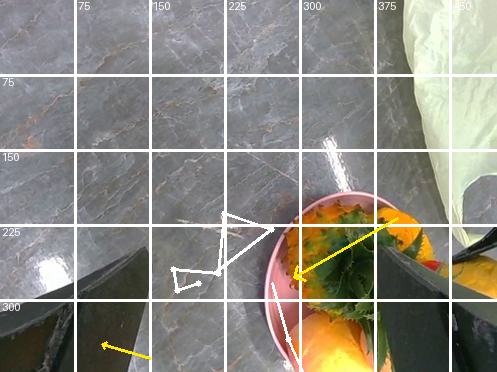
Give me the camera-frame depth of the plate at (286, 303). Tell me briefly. It's roughly 39.6 centimetres from the lens.
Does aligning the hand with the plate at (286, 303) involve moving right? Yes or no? yes
